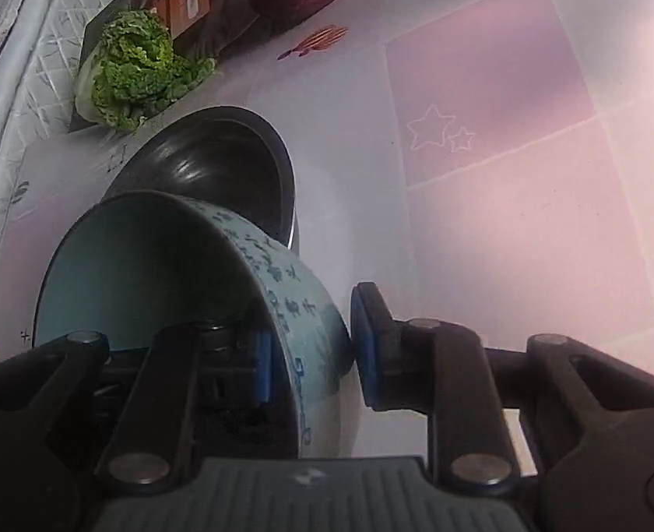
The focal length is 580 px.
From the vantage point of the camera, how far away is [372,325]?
112 millimetres

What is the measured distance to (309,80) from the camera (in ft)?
1.214

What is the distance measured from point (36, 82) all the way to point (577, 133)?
33.09 inches

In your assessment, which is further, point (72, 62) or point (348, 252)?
point (72, 62)

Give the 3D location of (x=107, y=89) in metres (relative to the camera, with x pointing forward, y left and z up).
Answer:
(0.526, 0.216, 0.169)

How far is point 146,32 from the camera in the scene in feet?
1.757

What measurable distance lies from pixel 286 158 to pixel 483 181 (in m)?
0.097

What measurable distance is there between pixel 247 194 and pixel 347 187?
58 mm

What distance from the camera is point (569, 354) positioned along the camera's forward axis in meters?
0.086

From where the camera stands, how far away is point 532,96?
269mm

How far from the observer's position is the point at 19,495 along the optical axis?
0.052 m

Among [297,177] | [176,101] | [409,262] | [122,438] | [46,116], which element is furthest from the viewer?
[46,116]

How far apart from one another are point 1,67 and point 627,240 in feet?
2.841

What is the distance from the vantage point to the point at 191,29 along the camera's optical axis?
23.54 inches

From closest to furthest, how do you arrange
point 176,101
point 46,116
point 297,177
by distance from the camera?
point 297,177, point 176,101, point 46,116

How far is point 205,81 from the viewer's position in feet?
1.654

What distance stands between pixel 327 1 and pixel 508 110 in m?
0.231

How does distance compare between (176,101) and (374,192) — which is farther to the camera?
(176,101)

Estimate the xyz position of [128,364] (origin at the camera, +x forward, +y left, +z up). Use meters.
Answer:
(0.094, 0.033, -0.017)

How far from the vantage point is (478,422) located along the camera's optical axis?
71 mm

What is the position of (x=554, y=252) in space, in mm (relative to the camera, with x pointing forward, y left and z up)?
(240, -98, 3)

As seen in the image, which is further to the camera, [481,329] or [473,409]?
[481,329]

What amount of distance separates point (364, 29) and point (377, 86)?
0.056 metres
